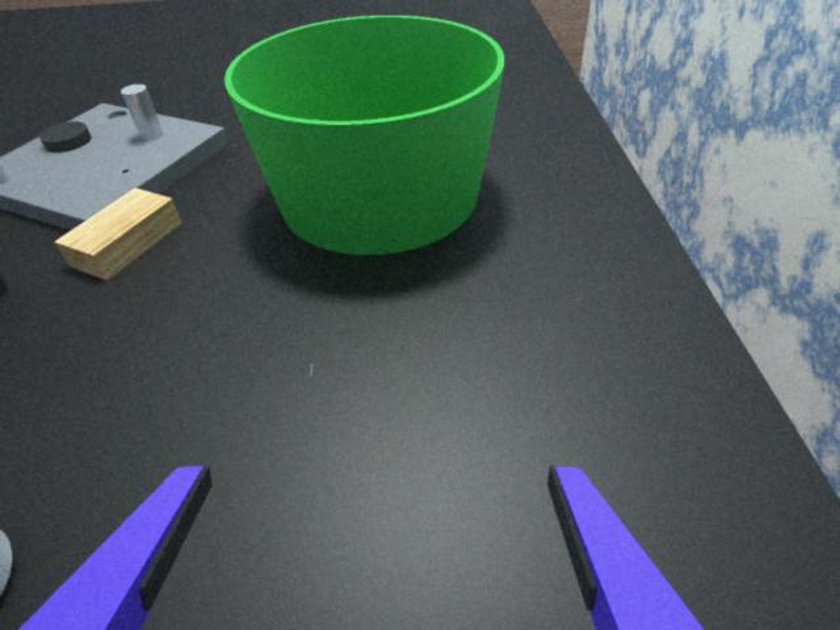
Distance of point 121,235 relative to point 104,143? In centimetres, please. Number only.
13.9

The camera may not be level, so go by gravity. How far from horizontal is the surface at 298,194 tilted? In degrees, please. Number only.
81

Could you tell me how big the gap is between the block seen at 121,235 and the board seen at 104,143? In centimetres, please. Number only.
0.8

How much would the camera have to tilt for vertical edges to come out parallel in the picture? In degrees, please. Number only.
44

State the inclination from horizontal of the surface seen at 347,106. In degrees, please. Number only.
81

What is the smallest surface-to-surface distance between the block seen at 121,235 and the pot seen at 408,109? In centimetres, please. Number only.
6.1

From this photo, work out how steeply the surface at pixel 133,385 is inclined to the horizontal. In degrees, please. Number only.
0

